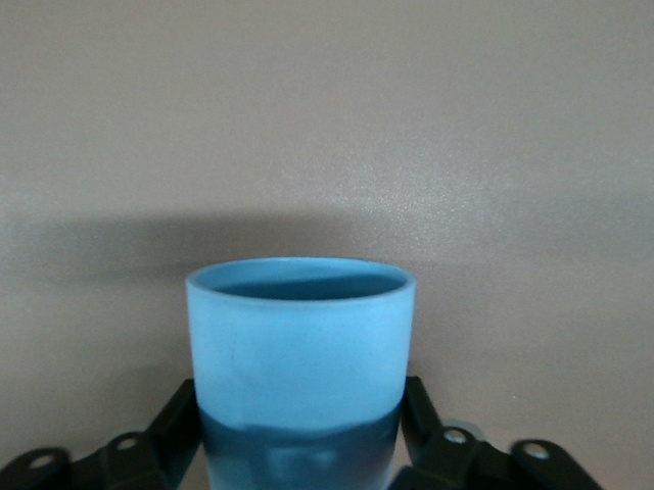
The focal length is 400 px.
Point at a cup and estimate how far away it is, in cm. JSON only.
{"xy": [300, 339], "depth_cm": 10.5}
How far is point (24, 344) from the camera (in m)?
0.17
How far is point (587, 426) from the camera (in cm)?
18.2
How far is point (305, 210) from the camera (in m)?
0.17
